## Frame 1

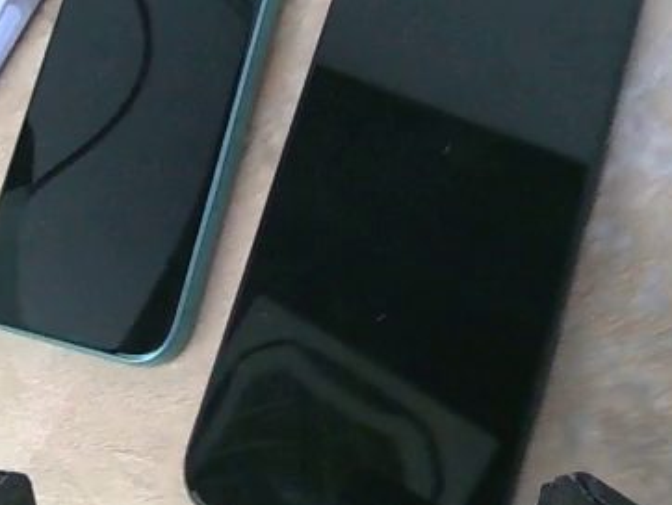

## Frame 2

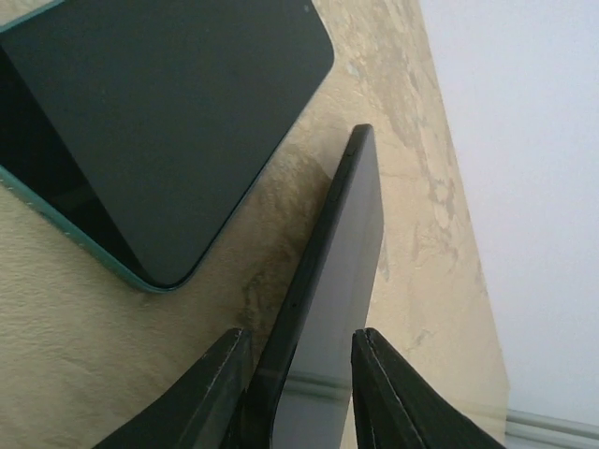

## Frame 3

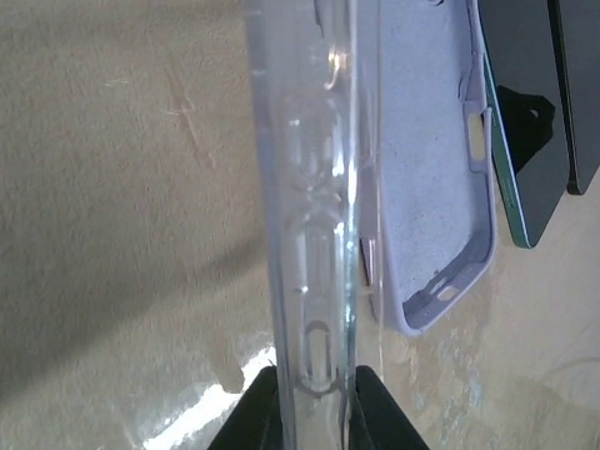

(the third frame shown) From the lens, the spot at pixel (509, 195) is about 23.1 centimetres away.
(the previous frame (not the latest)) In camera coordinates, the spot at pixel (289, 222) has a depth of 15.7 centimetres.
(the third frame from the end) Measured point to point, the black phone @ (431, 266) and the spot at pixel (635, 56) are 6.6 centimetres apart.
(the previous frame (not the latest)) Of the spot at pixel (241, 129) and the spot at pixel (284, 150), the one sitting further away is the spot at pixel (284, 150).
